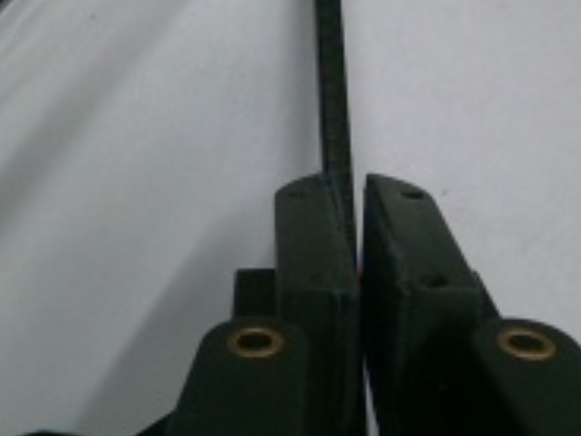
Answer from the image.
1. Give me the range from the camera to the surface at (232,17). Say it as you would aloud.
Fifteen centimetres
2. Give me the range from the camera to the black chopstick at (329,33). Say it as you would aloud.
Fourteen centimetres
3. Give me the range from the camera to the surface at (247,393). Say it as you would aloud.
Six centimetres
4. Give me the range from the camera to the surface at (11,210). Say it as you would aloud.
Thirteen centimetres
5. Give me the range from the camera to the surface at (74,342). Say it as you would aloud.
Twelve centimetres
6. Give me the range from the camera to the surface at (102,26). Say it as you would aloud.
Fourteen centimetres
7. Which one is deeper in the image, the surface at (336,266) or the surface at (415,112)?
The surface at (415,112)
